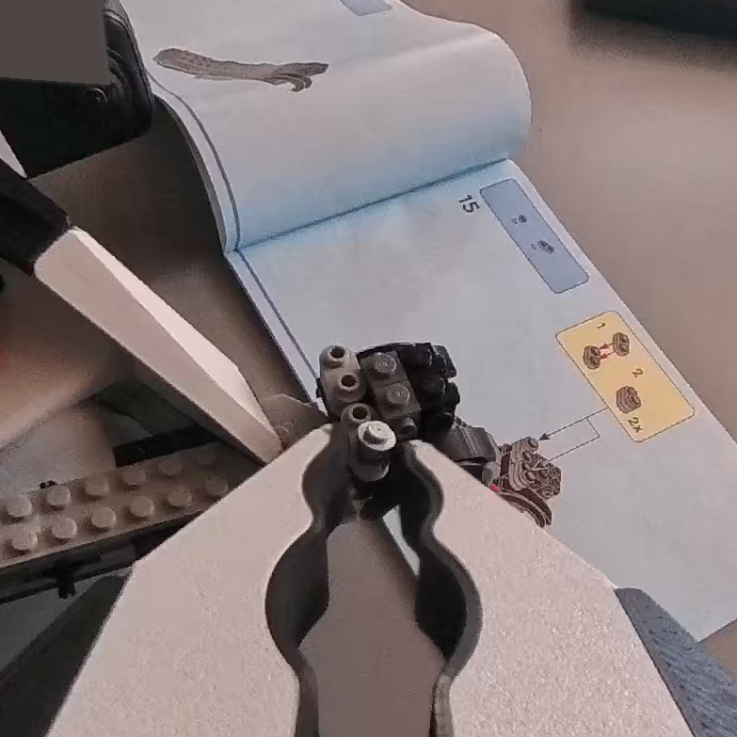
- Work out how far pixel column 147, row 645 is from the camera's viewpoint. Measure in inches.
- The depth is 3 inches.
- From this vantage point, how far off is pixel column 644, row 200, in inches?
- Approximately 13 inches.
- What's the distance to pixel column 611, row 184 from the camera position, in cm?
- Roughly 33 centimetres.
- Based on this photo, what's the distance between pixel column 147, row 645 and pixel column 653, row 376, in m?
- The distance is about 0.23 metres.
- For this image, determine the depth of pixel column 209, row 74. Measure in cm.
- Around 32 centimetres.
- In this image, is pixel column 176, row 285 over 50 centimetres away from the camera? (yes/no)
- no
